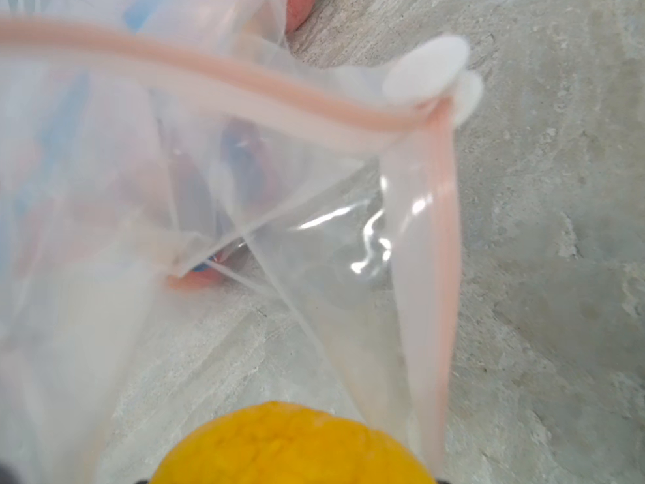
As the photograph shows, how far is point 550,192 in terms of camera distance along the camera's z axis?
260 millimetres

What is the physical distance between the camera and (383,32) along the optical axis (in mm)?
381

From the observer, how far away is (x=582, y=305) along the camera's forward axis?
0.754 ft

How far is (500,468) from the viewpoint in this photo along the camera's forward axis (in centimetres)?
21.7

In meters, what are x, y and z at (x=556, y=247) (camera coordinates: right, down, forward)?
(0.126, 0.003, 0.247)

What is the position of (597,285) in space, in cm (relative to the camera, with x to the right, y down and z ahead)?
(13.8, 2.1, 23.1)

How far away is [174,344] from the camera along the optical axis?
35.6 centimetres

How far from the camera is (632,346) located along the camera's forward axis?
21.4cm

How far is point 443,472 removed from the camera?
0.744 feet

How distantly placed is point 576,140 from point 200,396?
294 mm

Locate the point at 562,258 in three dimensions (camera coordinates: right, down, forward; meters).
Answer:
(0.127, 0.009, 0.243)

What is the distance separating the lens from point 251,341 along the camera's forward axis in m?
0.319

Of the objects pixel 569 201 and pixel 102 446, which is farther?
pixel 102 446

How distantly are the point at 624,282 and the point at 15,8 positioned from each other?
64.0 cm

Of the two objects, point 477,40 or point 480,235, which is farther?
point 477,40

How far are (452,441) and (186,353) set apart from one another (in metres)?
0.211

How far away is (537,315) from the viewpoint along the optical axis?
0.238 metres

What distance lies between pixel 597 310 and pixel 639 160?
8.1 centimetres

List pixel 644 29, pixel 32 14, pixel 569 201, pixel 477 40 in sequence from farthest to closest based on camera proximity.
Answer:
pixel 32 14, pixel 477 40, pixel 644 29, pixel 569 201

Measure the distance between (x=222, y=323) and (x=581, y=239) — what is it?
0.245m

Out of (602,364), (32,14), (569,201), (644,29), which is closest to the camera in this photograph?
(602,364)

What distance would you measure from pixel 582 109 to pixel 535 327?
12.7 cm
